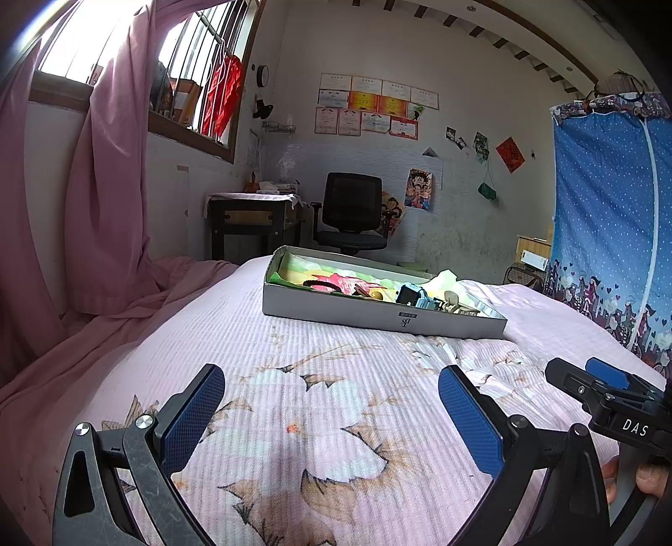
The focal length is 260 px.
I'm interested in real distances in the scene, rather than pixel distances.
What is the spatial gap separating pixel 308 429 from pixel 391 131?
96.88 inches

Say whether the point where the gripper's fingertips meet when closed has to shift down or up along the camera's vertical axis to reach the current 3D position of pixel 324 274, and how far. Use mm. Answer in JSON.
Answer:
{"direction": "up", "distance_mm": 67}

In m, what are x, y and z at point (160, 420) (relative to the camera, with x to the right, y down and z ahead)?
(-0.055, 0.041, 0.062)

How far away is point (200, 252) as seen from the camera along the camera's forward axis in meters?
1.065

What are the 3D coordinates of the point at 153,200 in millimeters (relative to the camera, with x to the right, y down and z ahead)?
(-582, -300, 659)

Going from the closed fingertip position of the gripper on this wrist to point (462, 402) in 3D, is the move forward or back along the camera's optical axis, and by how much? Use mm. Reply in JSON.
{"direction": "back", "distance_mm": 47}

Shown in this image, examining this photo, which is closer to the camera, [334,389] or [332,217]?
[334,389]

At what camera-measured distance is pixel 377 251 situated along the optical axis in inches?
90.78

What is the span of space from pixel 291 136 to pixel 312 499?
2.401 metres

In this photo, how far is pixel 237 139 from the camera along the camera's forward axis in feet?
4.304

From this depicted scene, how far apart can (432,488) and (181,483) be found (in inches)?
5.11

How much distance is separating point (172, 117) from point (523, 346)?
3.988ft

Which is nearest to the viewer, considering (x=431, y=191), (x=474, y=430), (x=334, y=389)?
(x=474, y=430)

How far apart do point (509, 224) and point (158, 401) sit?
3004mm

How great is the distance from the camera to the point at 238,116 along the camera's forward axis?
1200 millimetres

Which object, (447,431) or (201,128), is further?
(201,128)

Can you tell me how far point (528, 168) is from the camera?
6.612ft

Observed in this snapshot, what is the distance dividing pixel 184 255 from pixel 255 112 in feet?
4.188

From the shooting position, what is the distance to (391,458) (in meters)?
0.115

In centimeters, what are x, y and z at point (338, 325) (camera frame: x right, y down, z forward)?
(0.8, 3.6, 28.5)

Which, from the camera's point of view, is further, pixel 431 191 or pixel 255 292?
pixel 431 191

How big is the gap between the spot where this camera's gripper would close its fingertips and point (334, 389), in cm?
4.6

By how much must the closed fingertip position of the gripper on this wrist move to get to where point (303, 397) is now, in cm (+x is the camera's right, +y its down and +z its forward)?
(-1.8, 3.2, 2.5)

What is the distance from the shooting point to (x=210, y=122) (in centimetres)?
104.1

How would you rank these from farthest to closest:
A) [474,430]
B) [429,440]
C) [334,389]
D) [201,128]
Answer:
[201,128] → [334,389] → [429,440] → [474,430]

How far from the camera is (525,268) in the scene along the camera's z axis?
142.9 cm

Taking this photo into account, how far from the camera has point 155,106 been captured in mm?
560
